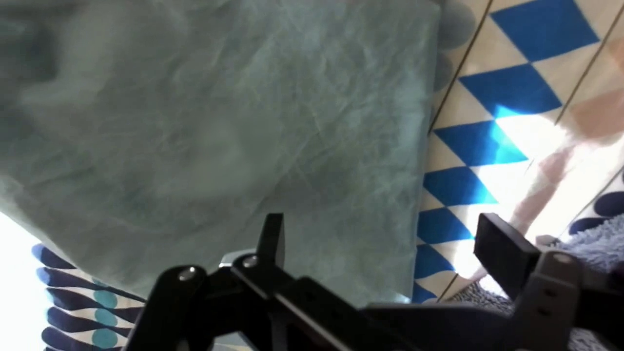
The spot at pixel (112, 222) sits 17.9 centimetres from the camera.
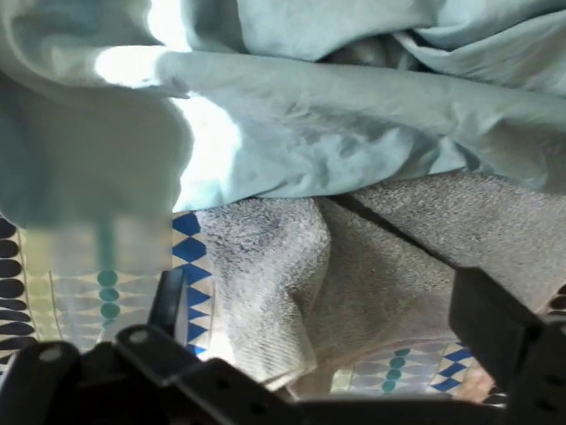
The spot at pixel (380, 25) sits 29.9 centimetres from the camera.
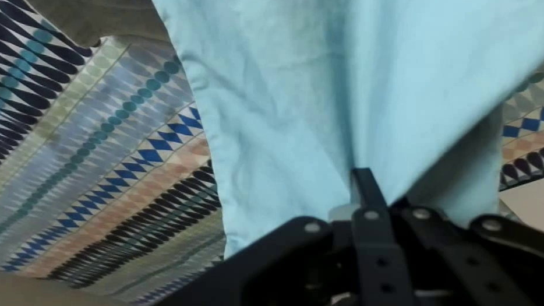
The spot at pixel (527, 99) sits 49.3 centimetres from the camera.
